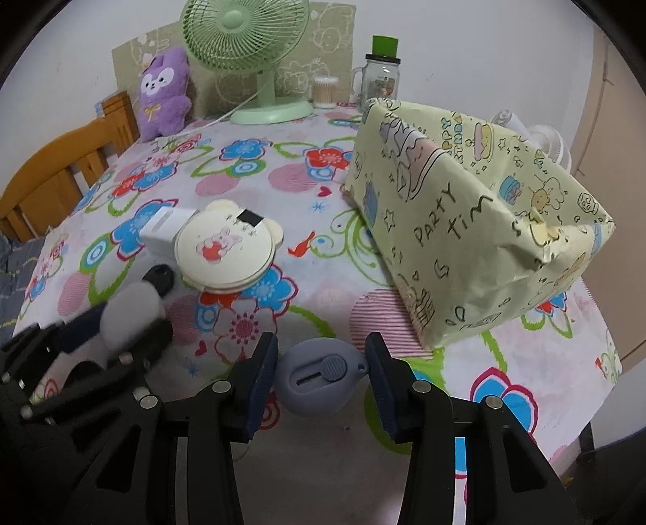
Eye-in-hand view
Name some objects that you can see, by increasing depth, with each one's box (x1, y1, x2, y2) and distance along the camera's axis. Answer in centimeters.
- yellow paper box: [346, 99, 615, 349], 7.8 cm
- small black plastic part: [142, 264, 175, 298], 16.1 cm
- white plastic box: [140, 207, 198, 261], 16.4 cm
- small black plastic part: [237, 209, 263, 227], 18.4 cm
- glass mason jar: [351, 54, 401, 111], 35.9 cm
- cotton swab container: [312, 76, 339, 109], 42.1 cm

